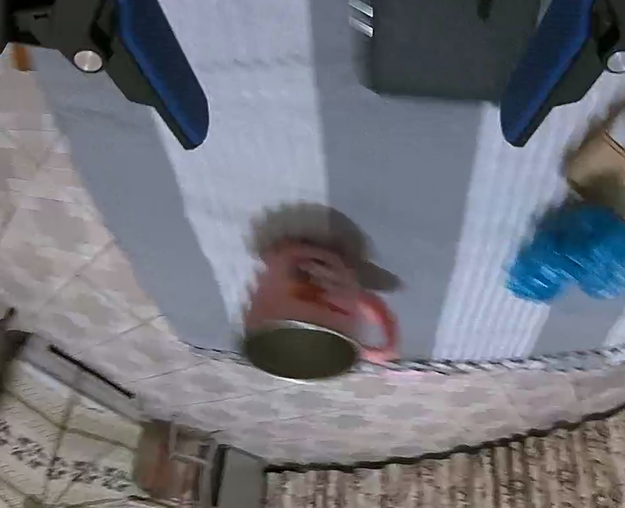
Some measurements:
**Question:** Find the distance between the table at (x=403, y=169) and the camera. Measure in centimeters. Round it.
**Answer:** 22

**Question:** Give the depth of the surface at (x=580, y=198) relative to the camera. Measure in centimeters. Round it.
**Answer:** 21

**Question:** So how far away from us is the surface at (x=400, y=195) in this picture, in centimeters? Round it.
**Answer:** 23

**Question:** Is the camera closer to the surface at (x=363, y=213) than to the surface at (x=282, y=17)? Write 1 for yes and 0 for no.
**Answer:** 0

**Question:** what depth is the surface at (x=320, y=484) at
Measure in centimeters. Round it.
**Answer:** 248

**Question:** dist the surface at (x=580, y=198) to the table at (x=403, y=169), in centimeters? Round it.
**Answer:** 11

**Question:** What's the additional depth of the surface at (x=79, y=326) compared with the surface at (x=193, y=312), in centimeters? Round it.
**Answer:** 112

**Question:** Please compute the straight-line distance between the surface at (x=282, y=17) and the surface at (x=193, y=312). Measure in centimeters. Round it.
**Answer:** 26

